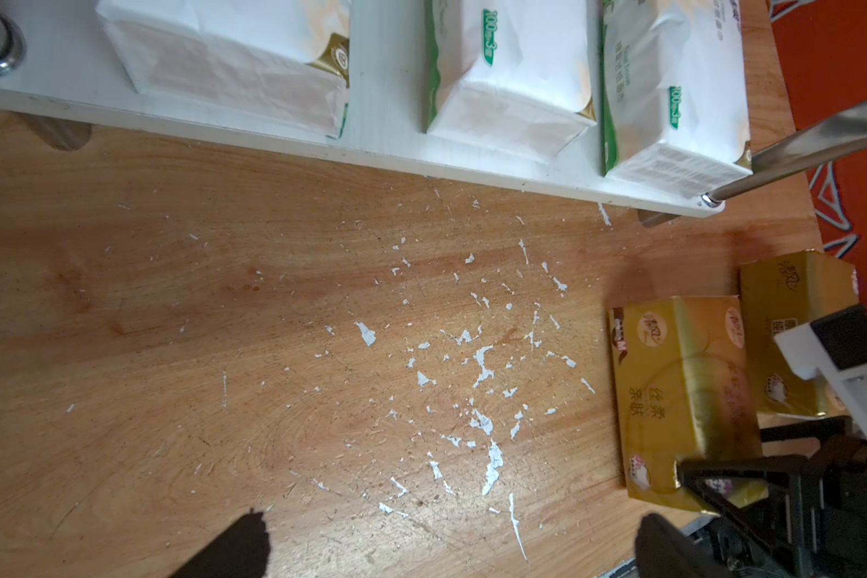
Query: Check the distance from my fingertips to the gold tissue box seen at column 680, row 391.
Result: Around 26.3cm
